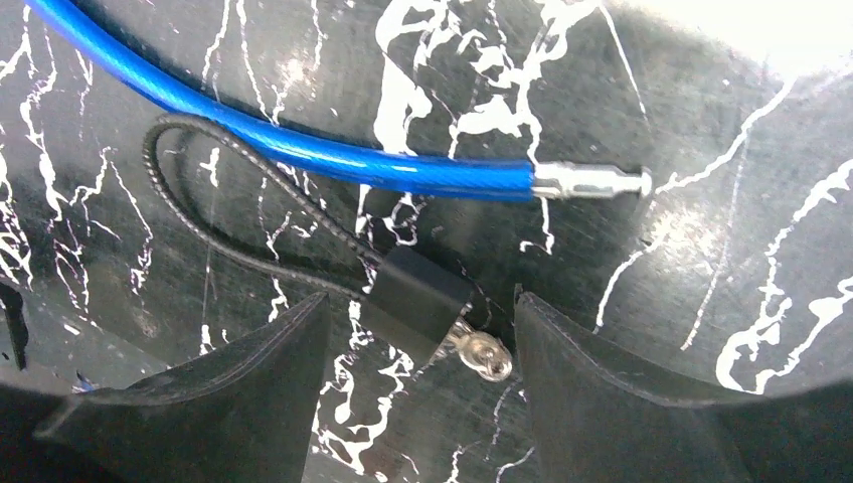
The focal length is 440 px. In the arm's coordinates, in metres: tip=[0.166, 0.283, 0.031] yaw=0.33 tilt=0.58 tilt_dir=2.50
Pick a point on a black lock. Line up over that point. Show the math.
Black lock: at (412, 294)
Where the gripper would land: (421, 301)
Gap right in the picture ≈ -0.001 m
Gap up in the picture ≈ 0.006 m
Picture right, in the arm's axes = (cos(yaw), sin(yaw)) = (cos(0.33), sin(0.33)) = (0.946, 0.324)
Picture up, in the arm's axes = (-sin(yaw), cos(yaw)) = (-0.324, 0.946)
Move = gap right * picture right + gap up * picture up = -0.001 * (0.946, 0.324) + 0.006 * (-0.324, 0.946) = (-0.003, 0.005) m
Goal = tip + move = (0.166, 0.283) + (-0.003, 0.005) = (0.163, 0.288) m
Distance to move = sqrt((-0.003)^2 + 0.005^2) = 0.006 m
Lined up before moving (within 0.02 m)? 0.006 < 0.02, so yes
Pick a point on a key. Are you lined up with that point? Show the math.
Key: at (486, 358)
Where the gripper would land: (421, 301)
Gap right in the picture ≈ 0.021 m
Gap up in the picture ≈ -0.027 m
Picture right, in the arm's axes = (cos(yaw), sin(yaw)) = (cos(0.33), sin(0.33)) = (0.946, 0.324)
Picture up, in the arm's axes = (-sin(yaw), cos(yaw)) = (-0.324, 0.946)
Move = gap right * picture right + gap up * picture up = 0.021 * (0.946, 0.324) + (-0.027) * (-0.324, 0.946) = (0.029, -0.019) m
Goal = tip + move = (0.166, 0.283) + (0.029, -0.019) = (0.195, 0.264) m
Distance to move = sqrt(0.029^2 + (-0.019)^2) = 0.035 m
Lined up (within 0.02 m)? 0.035 >= 0.02, so no
